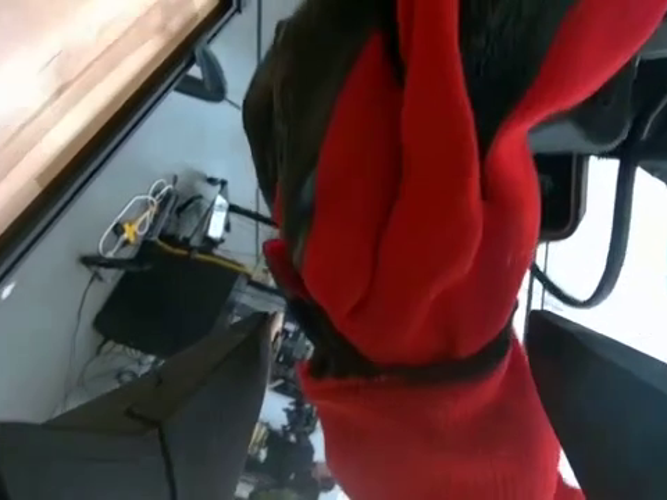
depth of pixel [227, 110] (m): 3.09
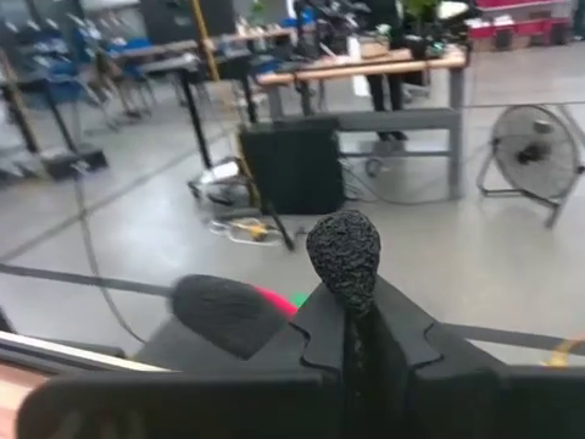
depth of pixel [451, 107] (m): 2.38
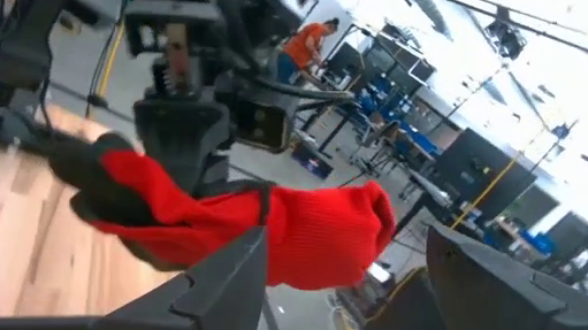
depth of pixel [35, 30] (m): 0.54
